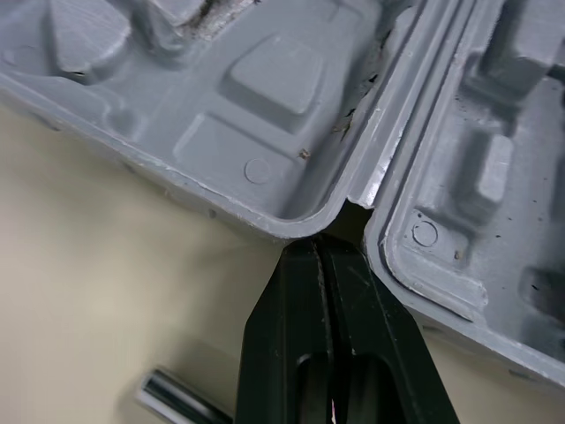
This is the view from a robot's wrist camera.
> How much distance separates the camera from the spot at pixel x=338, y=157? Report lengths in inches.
Close to 3.6in.
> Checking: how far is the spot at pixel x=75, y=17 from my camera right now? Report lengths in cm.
The depth is 9.6cm.
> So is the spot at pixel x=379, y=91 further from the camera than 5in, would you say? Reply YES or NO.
NO
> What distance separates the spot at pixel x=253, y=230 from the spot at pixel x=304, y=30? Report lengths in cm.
Roughly 7.9cm in a straight line.
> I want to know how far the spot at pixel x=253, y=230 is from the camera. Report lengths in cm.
I'd say 8.2cm.
